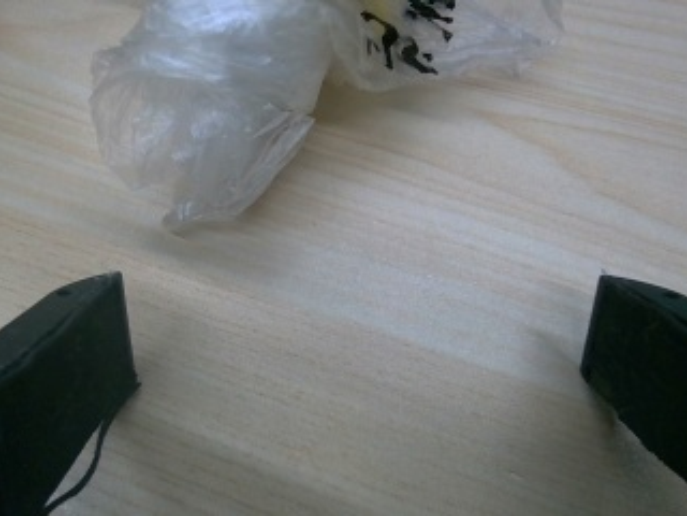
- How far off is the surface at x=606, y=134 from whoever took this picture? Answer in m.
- 0.130 m, roughly.
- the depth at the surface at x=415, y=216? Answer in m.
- It's 0.115 m away.
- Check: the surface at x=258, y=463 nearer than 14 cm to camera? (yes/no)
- yes
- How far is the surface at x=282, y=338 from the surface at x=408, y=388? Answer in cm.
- The distance is about 2.8 cm.
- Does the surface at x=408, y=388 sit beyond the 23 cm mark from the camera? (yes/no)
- no
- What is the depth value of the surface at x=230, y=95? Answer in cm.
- Looks like 8.7 cm.
